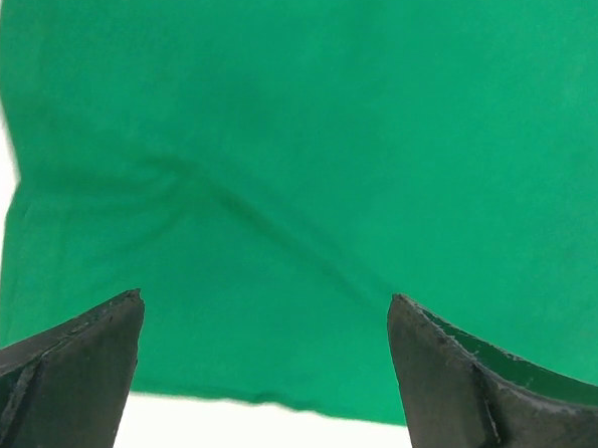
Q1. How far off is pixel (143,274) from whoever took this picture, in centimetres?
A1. Roughly 25.2 cm.

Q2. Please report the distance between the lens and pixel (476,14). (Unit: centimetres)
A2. It's about 28.6 cm away.

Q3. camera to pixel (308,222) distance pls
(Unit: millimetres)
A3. About 281 mm from the camera.

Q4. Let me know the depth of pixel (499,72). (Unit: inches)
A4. 12.0 in.

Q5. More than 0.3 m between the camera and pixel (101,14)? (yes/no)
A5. no

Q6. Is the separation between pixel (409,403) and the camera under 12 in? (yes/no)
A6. yes

